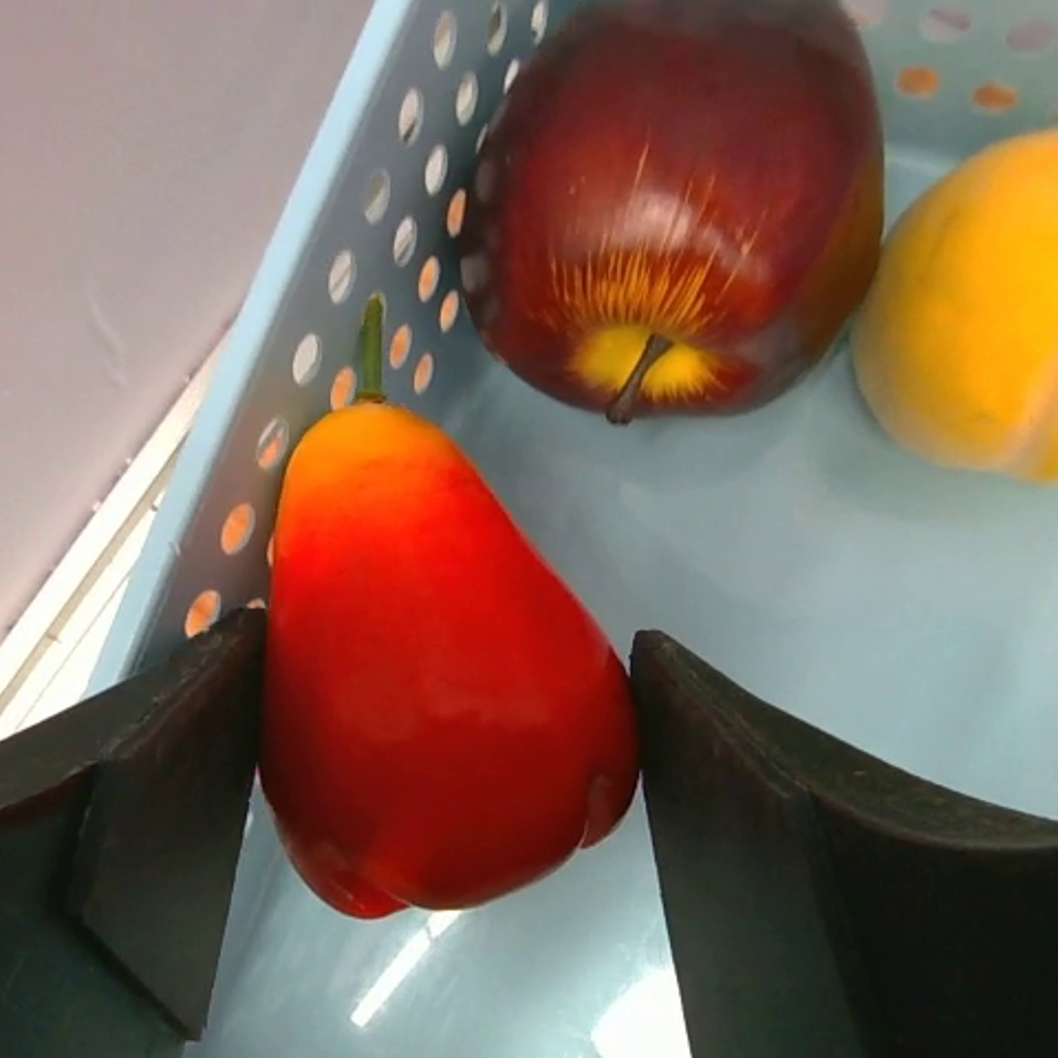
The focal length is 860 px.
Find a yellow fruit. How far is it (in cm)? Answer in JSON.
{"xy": [1001, 320], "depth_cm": 13.1}
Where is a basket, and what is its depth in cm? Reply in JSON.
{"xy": [922, 611], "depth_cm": 18.0}
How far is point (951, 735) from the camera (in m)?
0.17
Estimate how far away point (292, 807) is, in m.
0.12
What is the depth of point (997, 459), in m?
0.15
